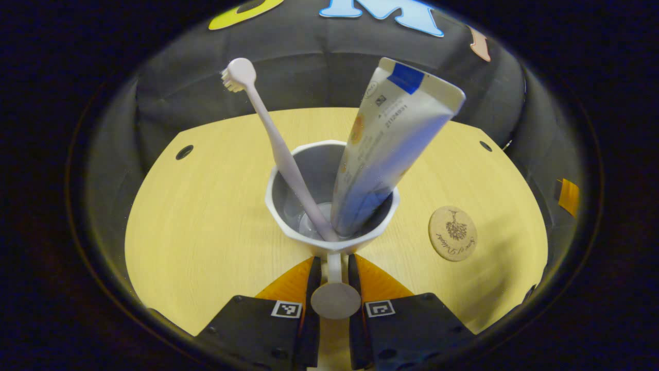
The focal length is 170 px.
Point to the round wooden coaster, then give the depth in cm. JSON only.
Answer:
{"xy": [452, 233], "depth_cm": 19.1}

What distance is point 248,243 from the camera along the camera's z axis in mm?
182

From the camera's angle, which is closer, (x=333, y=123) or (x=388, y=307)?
(x=388, y=307)

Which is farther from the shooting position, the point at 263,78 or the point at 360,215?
the point at 263,78

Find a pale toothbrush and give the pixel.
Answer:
(285, 162)

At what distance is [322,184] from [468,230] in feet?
0.822

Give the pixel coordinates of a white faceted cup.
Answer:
(288, 216)

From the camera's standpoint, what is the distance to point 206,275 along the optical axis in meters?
0.143

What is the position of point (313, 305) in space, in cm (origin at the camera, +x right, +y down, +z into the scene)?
(-0.9, 7.0, 6.8)

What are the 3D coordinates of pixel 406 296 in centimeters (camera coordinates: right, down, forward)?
(4.4, 6.9, 6.9)

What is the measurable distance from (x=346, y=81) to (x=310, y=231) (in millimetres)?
488

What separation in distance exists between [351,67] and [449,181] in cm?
43.9

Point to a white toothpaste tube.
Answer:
(386, 149)

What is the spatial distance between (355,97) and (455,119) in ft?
1.404

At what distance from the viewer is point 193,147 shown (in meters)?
0.313

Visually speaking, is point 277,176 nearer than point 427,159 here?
Yes

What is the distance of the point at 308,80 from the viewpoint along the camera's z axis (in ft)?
1.288

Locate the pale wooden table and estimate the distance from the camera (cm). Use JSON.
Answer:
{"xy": [206, 216], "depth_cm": 20.1}

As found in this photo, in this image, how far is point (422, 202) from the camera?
22.9 cm

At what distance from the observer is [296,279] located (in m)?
0.099

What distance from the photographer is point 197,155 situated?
0.292 meters

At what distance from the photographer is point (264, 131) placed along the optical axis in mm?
339
